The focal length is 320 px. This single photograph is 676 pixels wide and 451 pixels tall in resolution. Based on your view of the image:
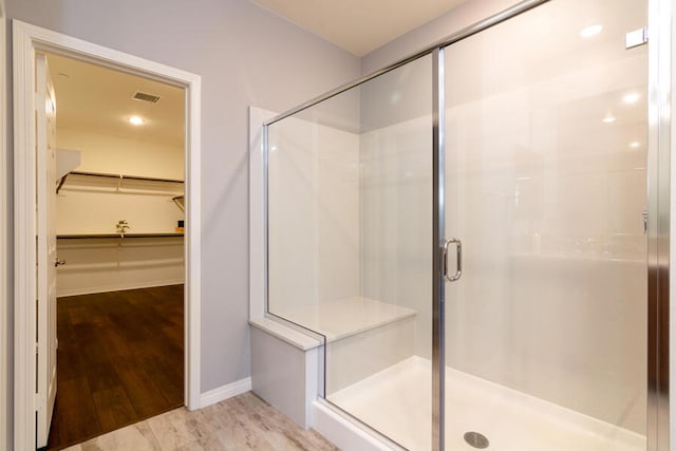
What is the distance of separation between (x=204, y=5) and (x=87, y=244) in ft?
15.4

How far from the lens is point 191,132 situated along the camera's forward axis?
202cm

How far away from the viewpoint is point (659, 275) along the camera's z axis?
994 mm

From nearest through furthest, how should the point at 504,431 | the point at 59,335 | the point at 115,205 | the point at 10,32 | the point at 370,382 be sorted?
the point at 10,32
the point at 504,431
the point at 370,382
the point at 59,335
the point at 115,205

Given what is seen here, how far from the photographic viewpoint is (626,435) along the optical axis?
1644 mm

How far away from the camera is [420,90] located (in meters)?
2.37

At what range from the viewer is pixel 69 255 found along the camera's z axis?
16.4 feet

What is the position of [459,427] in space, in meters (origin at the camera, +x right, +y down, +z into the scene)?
(0.68, 1.13, 1.81)

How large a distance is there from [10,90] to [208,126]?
0.91 meters

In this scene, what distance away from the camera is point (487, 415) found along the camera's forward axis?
76.2 inches

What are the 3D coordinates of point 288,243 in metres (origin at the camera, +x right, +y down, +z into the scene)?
(-0.38, 0.14, 2.48)

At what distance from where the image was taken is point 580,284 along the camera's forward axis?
5.98ft

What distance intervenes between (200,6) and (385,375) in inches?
107

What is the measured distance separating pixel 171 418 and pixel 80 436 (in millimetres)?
438

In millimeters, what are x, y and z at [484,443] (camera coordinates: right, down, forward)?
(773, 1150, 1701)

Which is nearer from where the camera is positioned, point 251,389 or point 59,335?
point 251,389

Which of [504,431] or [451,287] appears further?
[451,287]

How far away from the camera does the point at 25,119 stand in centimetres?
149

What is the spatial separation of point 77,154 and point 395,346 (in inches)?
110

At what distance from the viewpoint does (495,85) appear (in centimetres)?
215

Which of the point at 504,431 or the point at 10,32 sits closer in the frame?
the point at 10,32

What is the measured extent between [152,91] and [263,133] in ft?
6.83

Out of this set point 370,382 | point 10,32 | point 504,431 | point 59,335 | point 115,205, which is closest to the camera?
point 10,32
